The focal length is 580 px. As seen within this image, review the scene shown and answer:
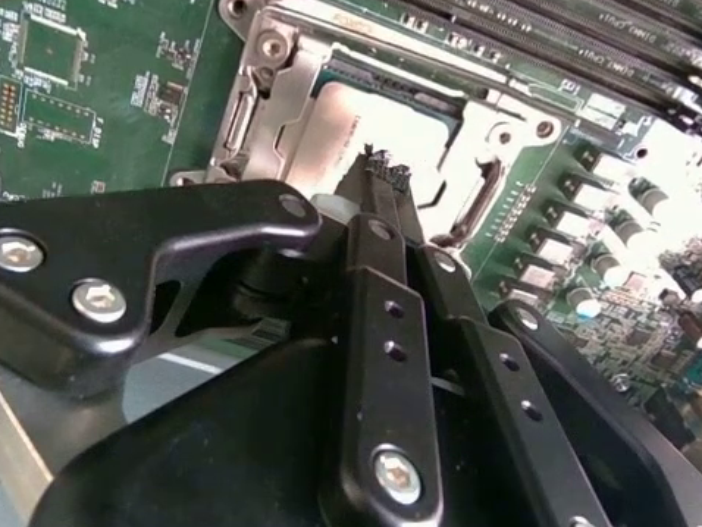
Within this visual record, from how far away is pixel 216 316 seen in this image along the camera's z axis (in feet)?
0.348

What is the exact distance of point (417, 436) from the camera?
0.072 metres

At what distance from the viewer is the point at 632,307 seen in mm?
209

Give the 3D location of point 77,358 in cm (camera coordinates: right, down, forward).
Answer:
(-3.1, 1.1, 6.6)

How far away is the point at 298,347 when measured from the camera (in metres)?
0.087

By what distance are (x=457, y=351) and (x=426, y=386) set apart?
20mm

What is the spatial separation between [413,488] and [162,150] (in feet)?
0.449

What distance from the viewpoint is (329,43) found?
0.150 m

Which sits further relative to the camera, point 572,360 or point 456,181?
point 456,181

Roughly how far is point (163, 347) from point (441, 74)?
0.350 feet

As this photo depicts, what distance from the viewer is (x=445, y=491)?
0.247 ft

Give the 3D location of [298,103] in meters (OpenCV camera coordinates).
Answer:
(-0.014, -0.044, 0.157)

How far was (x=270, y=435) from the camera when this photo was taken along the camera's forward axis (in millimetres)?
71

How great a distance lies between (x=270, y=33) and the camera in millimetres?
147

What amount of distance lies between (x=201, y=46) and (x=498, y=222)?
10.5 cm

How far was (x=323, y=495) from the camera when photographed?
0.216ft

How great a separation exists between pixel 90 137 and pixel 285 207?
0.301 ft

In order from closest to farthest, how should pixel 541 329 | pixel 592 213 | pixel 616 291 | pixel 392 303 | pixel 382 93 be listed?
pixel 392 303
pixel 541 329
pixel 382 93
pixel 592 213
pixel 616 291

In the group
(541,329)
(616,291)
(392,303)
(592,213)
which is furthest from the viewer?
(616,291)

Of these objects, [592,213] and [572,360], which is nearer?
[572,360]

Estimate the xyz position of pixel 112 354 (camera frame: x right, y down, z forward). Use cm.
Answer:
(-2.8, 1.1, 6.8)

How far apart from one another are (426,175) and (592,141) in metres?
0.052

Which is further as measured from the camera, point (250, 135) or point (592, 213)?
point (592, 213)
